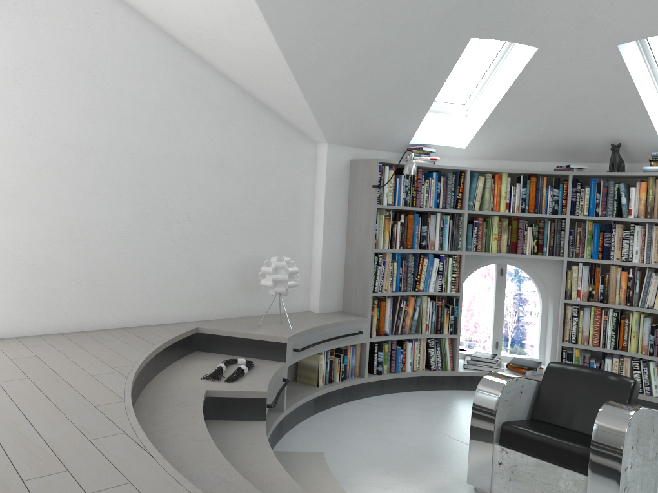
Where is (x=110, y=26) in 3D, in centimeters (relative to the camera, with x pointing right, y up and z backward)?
(-146, 147, -378)

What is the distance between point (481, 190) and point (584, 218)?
3.03 feet

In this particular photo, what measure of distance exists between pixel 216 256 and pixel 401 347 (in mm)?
1914

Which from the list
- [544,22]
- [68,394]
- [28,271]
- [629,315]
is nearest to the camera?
[68,394]

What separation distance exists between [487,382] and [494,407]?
16 cm

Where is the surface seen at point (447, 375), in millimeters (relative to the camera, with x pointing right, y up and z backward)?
(1086, -1182, -5285)

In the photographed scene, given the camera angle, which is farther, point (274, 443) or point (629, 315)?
point (629, 315)

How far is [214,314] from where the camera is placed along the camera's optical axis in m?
4.46

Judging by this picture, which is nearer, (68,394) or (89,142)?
(68,394)

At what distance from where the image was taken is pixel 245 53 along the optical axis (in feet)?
12.8

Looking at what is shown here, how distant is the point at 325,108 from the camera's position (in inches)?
174

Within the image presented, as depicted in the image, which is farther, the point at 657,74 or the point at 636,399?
the point at 657,74

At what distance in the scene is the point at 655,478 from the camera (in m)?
3.22

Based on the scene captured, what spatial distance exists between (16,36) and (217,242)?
190 cm

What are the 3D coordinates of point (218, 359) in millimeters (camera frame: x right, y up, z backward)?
(-759, -778, -3951)

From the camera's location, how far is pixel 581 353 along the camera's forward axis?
16.9 feet

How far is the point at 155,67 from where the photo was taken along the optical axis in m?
4.00

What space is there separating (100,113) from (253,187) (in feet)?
4.23

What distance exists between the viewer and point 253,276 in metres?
4.67

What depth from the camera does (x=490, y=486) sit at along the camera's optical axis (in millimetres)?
3268

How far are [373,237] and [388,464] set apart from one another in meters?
1.89

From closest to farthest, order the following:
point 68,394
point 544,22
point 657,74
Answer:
point 68,394 → point 544,22 → point 657,74

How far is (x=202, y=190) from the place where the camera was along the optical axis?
431 centimetres
